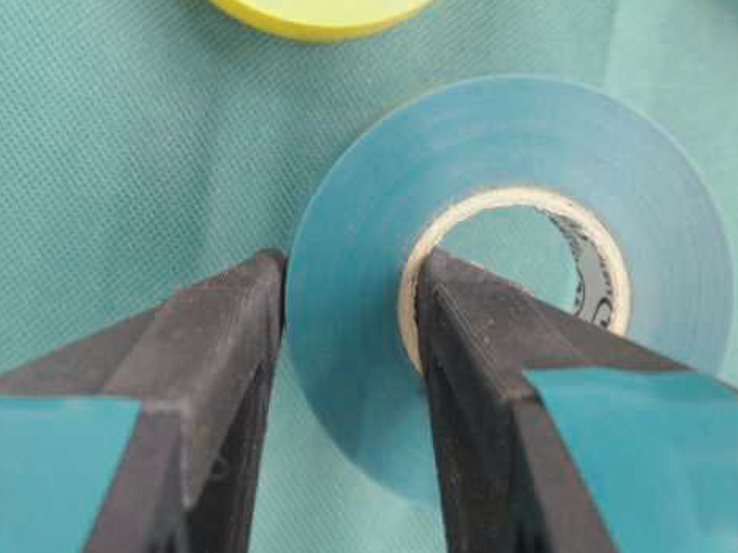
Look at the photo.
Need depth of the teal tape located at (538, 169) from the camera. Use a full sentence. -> As far as I can tell, the teal tape located at (538, 169) is 149 mm from the camera.
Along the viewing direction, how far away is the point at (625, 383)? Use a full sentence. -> The camera is separated from the point at (625, 383) by 91 mm.
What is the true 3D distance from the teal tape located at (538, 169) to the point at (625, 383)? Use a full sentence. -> A straight line from the teal tape located at (538, 169) to the point at (625, 383) would be 63 mm long.
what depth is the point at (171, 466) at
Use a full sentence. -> The image puts the point at (171, 466) at a depth of 81 mm.
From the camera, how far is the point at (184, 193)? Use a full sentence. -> Looking through the camera, the point at (184, 193) is about 210 mm away.
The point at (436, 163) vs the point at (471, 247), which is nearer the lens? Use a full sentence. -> Out of the point at (436, 163) and the point at (471, 247), closest to the camera is the point at (436, 163).
